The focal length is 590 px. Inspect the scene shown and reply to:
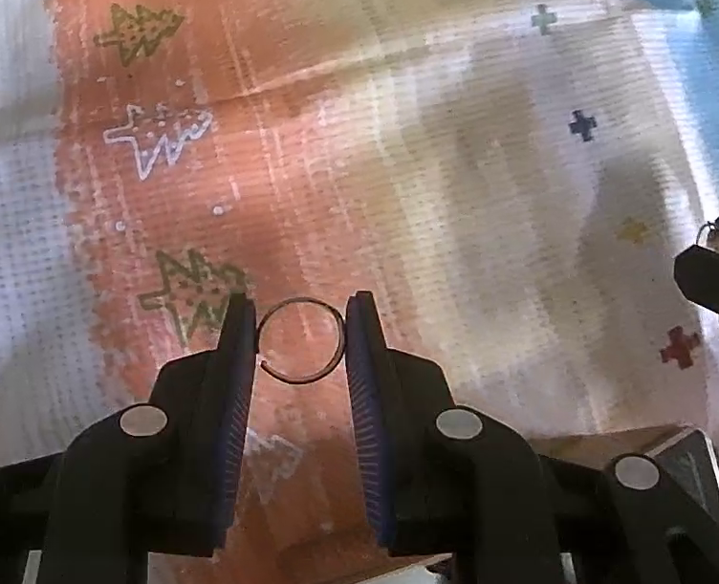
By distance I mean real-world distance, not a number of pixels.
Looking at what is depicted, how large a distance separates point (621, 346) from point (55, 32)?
0.294m

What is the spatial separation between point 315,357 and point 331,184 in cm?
7.1

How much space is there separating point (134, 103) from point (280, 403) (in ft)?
0.441

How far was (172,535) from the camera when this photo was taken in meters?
0.067

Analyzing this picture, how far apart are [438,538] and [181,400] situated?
0.043 metres

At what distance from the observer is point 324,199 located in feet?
0.771

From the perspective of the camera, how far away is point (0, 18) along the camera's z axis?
0.221 m

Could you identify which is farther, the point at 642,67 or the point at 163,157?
the point at 642,67

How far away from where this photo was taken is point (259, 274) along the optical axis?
22.3 centimetres

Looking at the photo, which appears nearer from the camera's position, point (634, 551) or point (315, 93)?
point (634, 551)

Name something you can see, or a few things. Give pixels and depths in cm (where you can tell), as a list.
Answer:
- striped patterned cloth (385, 19): 24.7 cm
- thin dark metal ring (301, 344)

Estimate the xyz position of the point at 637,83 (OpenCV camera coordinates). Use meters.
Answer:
(0.146, -0.099, 0.264)

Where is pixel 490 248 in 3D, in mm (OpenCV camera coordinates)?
(55, -17, 242)

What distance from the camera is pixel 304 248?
22.9 centimetres

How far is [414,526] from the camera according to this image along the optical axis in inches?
2.85

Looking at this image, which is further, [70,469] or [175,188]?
[175,188]

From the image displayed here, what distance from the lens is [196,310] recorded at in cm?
21.4

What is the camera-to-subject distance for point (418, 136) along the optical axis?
9.72 inches
